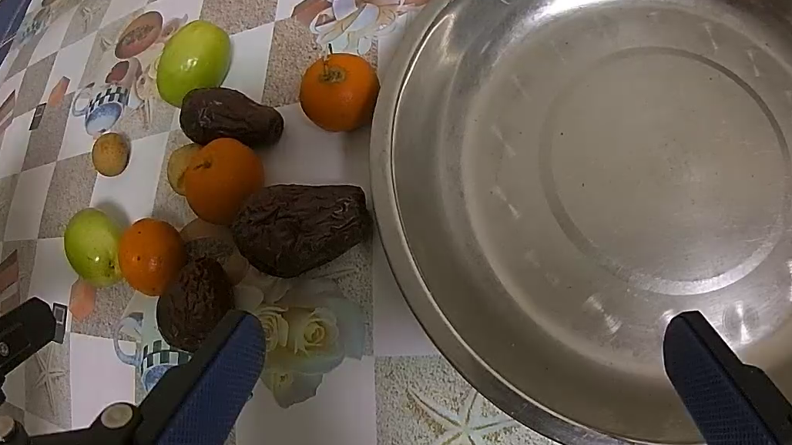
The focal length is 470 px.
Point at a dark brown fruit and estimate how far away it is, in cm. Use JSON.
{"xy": [290, 229], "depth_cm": 17.2}
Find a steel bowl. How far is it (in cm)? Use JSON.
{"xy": [627, 125], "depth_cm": 19.3}
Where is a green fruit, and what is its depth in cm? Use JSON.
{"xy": [195, 58], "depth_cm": 21.7}
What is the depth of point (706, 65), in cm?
19.6
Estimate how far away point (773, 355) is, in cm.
14.2
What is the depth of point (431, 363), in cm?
16.9
